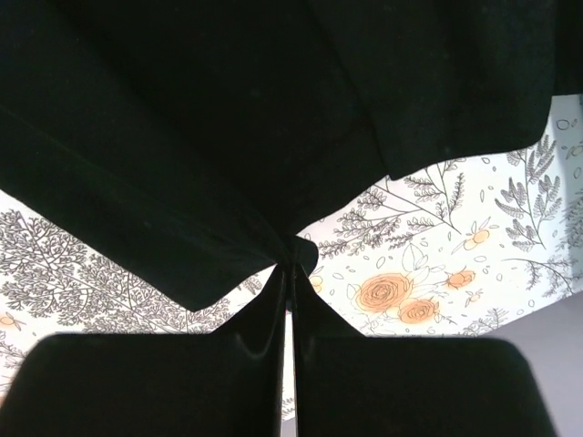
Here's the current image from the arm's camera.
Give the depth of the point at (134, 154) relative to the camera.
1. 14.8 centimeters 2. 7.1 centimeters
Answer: 1
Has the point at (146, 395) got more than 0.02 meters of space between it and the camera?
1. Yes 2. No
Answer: 1
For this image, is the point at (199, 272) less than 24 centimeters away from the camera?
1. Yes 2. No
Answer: 1
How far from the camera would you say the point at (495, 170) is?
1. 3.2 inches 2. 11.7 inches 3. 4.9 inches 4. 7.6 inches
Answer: 4
